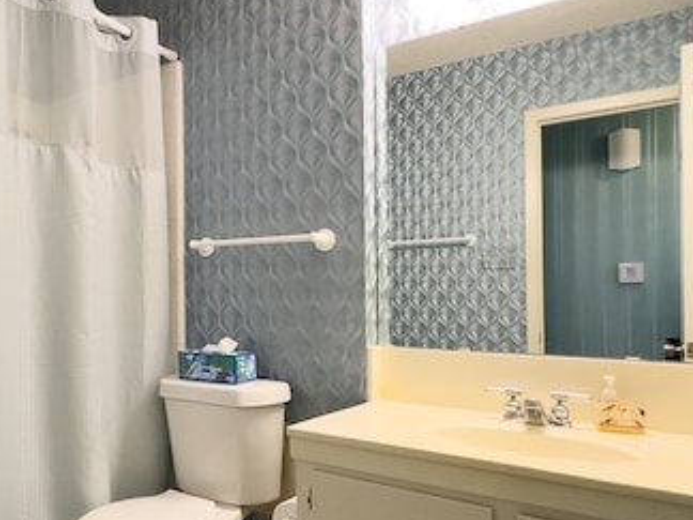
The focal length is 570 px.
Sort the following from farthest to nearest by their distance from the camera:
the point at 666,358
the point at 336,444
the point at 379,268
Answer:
1. the point at 379,268
2. the point at 666,358
3. the point at 336,444

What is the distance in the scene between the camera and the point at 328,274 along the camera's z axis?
1727 millimetres

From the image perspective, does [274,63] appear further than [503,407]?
Yes

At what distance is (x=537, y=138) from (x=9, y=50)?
1397 mm

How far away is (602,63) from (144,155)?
4.10 ft

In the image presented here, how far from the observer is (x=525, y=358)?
1548 millimetres

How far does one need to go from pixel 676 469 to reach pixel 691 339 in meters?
0.45

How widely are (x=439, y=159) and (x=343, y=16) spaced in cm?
50

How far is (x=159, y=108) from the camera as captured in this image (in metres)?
1.85

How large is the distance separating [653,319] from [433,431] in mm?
561

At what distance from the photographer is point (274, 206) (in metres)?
1.82

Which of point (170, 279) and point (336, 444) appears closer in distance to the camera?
point (336, 444)

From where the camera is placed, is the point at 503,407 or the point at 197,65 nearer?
the point at 503,407

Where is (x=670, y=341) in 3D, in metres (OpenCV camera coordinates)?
(0.69, 0.20, 1.45)

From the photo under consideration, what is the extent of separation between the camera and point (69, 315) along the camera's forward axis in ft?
4.95

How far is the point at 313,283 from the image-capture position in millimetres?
1744

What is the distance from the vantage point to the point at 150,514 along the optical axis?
1407mm

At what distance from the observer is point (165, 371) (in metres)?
1.81

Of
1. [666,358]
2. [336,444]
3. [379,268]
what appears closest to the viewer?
[336,444]

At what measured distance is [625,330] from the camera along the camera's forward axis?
4.87 feet

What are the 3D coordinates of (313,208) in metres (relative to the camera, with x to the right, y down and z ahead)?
(-0.12, -0.15, 1.76)

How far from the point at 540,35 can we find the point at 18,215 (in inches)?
55.9

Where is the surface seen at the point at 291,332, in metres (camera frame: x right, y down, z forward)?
(-0.18, 0.23, 1.76)
